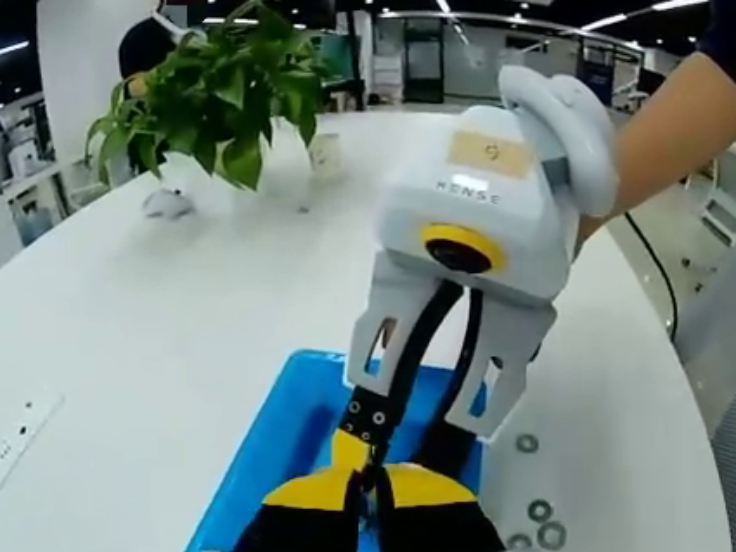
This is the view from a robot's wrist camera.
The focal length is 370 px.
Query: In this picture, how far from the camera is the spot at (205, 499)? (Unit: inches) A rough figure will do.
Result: 7
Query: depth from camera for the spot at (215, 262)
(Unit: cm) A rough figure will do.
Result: 44
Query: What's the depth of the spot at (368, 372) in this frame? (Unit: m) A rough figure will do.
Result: 0.16
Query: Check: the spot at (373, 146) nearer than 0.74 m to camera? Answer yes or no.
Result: No
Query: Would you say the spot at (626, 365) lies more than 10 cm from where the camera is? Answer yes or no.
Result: Yes
